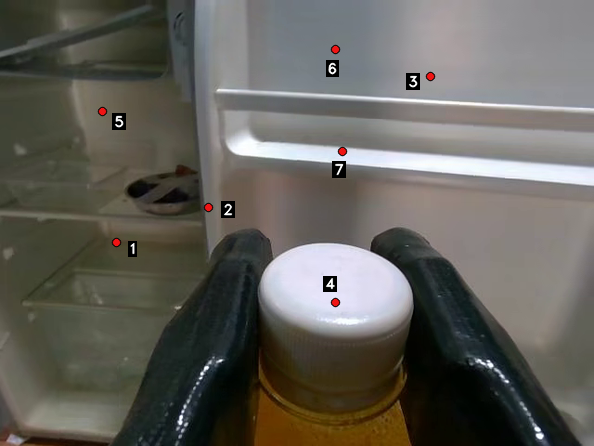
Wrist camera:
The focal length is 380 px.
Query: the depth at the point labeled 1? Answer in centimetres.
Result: I'd estimate 91.0 centimeters.
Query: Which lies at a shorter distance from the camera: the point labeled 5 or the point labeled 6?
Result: It's the point labeled 6.
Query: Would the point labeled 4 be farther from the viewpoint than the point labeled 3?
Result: nope
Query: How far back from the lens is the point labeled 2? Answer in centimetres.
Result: About 30.8 centimeters.
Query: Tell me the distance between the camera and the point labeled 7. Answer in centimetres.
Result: The point labeled 7 sits about 27.5 centimeters away.
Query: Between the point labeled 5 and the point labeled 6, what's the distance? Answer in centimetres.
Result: It comes to 67.8 centimeters.
